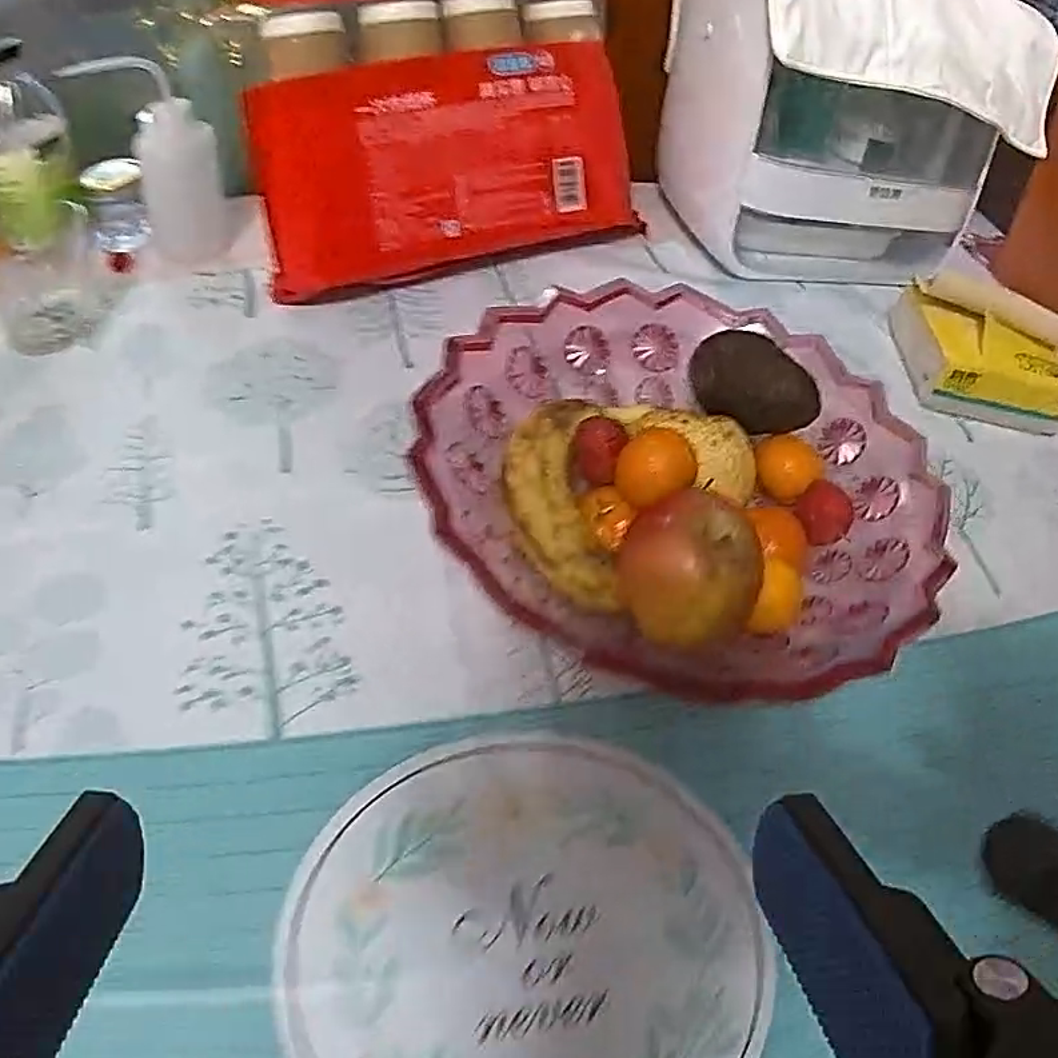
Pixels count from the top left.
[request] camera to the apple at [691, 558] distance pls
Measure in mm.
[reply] About 320 mm.
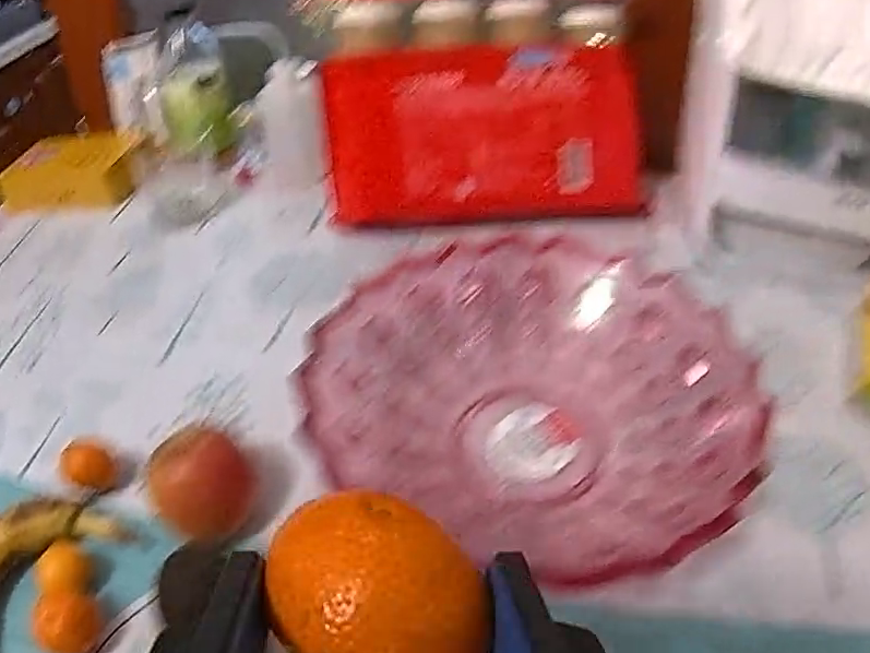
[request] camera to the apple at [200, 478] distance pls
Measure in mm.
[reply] About 358 mm.
